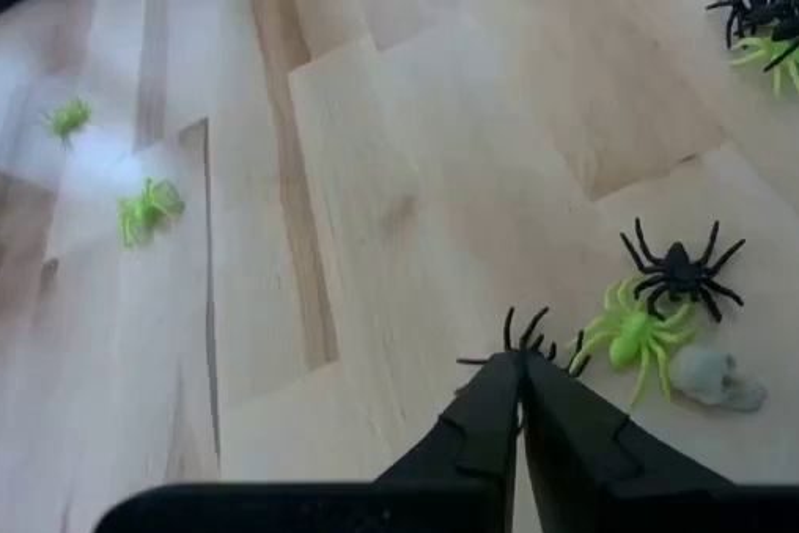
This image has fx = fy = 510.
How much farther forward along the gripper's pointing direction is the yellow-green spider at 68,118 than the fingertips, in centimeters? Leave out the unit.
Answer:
20
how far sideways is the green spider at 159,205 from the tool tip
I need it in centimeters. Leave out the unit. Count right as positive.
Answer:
-14
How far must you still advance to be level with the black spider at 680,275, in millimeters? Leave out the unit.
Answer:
26
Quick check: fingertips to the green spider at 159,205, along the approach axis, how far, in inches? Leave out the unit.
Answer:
5
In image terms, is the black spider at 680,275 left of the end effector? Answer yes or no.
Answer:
No.
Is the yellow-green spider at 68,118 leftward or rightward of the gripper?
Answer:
left
